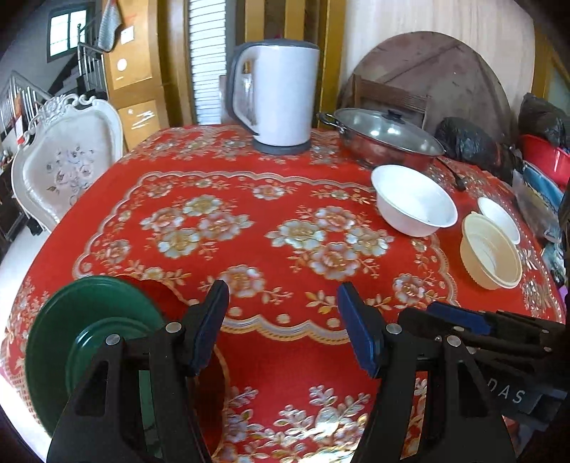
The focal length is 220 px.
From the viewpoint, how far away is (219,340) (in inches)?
7.41

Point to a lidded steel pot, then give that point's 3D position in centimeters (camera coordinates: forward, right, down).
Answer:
(388, 137), at (47.7, 27.2, -24.4)

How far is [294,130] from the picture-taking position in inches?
16.56

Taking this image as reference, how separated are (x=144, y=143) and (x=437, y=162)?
2.863 ft

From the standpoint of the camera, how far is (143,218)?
29.9 centimetres

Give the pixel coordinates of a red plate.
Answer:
(210, 388)

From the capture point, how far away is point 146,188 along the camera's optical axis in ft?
1.165

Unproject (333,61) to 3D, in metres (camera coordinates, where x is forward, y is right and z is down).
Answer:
(0.714, 0.221, -0.741)

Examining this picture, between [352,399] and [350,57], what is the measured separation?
3.900 feet

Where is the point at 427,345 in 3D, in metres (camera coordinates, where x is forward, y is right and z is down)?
(0.064, 0.057, 0.044)

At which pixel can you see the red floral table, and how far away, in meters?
(249, 221), 0.300 meters

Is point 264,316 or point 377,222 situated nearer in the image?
point 264,316

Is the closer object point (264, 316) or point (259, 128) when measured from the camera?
point (264, 316)

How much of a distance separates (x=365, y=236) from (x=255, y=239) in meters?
0.148

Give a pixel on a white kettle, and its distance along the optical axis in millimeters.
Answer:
[278,96], 363 millimeters

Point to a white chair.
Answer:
[68, 164]

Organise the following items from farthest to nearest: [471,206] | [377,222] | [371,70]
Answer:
[371,70] > [471,206] > [377,222]

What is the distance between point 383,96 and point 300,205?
0.800 m

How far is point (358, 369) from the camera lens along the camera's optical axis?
169 mm

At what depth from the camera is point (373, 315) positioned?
3.27 inches

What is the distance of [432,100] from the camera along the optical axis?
71.4 centimetres

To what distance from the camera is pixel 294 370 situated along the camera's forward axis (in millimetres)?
171
